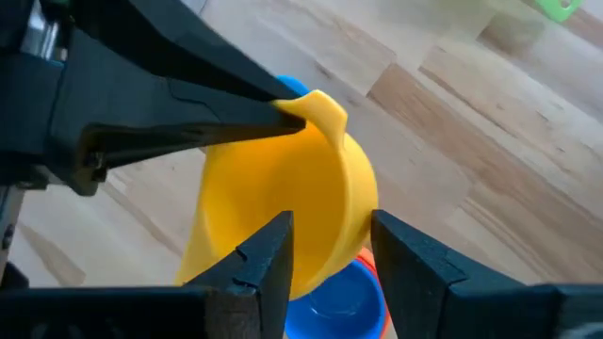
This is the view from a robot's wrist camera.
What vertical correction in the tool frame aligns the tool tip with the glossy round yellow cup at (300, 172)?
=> up: 0.8 centimetres
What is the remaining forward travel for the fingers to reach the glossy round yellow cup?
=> 2.9 centimetres
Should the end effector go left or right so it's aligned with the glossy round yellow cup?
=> left
